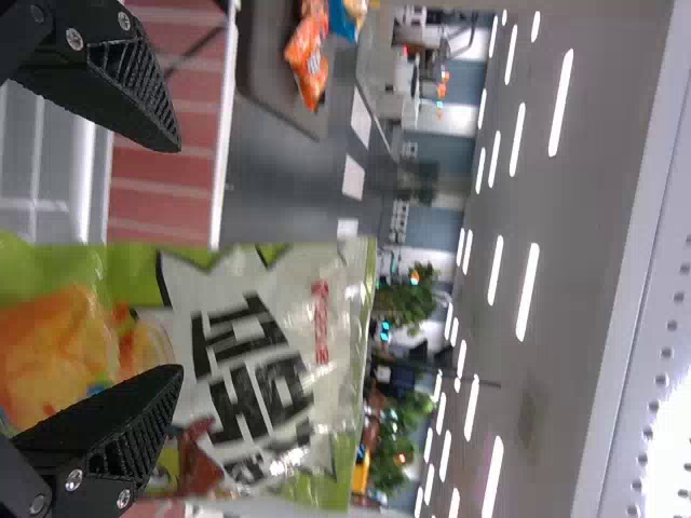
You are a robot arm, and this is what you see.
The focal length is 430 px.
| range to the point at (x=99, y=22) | 11 cm |
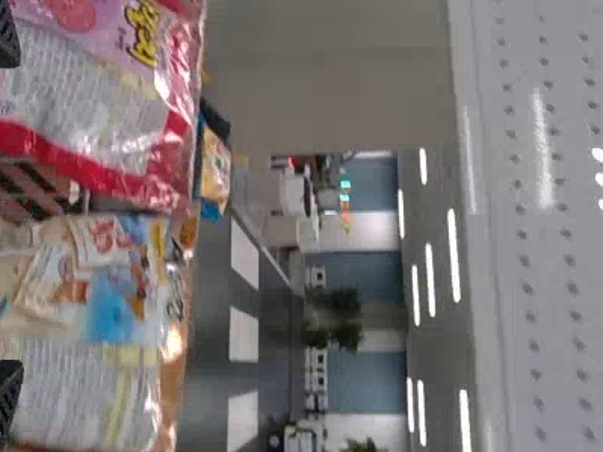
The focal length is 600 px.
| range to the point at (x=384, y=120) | 204 cm |
